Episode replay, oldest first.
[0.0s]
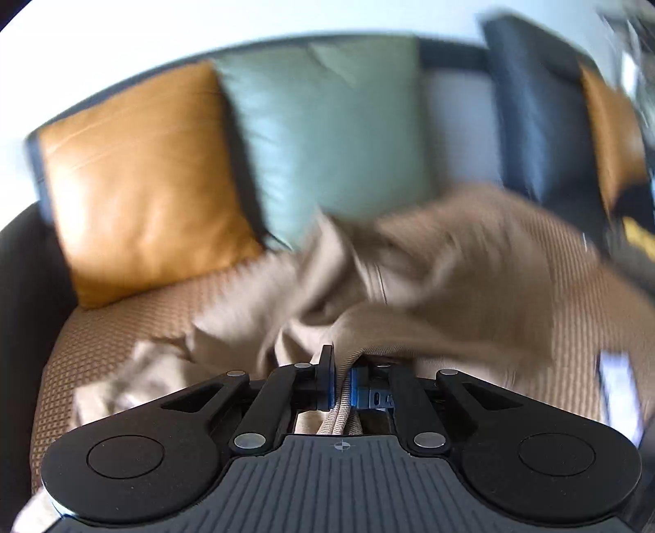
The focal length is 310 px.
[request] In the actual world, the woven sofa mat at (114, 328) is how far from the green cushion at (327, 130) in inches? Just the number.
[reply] 19.4
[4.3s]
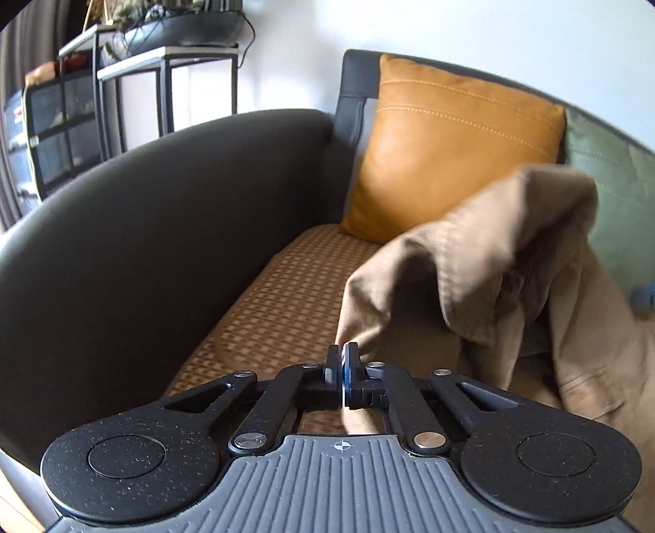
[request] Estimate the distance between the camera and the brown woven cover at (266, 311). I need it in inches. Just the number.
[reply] 15.8
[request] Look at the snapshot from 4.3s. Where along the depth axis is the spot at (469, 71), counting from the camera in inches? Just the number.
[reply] 20.4
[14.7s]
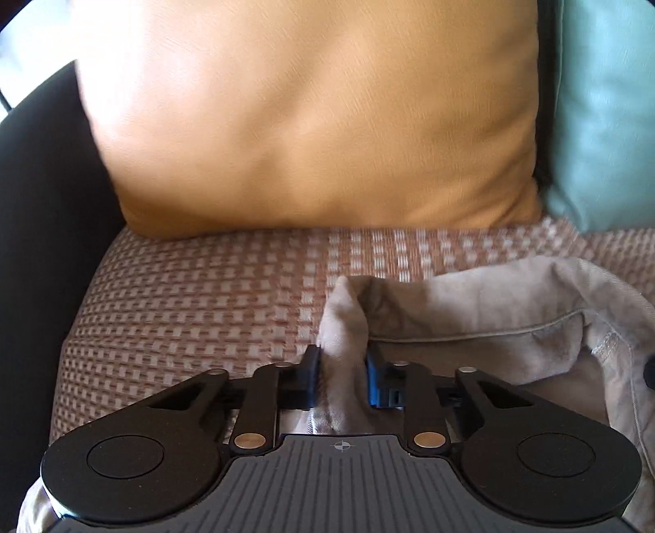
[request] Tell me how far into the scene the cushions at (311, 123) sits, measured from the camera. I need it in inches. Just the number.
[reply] 6.2
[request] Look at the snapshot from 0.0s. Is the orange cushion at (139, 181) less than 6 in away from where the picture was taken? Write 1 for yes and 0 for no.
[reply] 0
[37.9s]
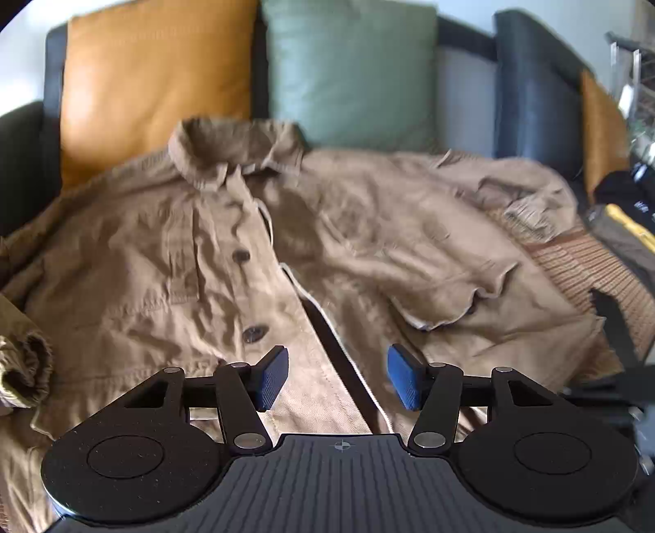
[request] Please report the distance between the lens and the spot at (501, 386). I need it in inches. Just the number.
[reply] 3.0
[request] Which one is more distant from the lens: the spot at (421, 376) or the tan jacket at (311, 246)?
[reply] tan jacket at (311, 246)
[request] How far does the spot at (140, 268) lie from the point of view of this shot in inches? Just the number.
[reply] 10.4
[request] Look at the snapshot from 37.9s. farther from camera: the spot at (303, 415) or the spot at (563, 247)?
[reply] spot at (563, 247)
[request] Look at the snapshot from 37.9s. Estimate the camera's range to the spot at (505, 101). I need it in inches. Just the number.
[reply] 27.6
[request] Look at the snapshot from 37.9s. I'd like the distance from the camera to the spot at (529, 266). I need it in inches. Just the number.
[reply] 12.0
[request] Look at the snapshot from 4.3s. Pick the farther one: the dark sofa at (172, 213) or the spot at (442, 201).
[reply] spot at (442, 201)
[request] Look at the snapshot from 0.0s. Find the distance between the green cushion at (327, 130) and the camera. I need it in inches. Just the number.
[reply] 18.2
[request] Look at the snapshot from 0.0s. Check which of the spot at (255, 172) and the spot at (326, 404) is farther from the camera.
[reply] spot at (255, 172)
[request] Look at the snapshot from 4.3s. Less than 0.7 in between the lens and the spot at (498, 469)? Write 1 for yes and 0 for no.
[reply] 0
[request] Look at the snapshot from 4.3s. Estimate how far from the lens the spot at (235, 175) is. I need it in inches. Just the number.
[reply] 17.6
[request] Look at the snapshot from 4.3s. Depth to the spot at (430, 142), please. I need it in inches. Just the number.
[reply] 18.7
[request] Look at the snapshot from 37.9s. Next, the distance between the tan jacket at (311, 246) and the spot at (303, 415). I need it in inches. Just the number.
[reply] 7.8
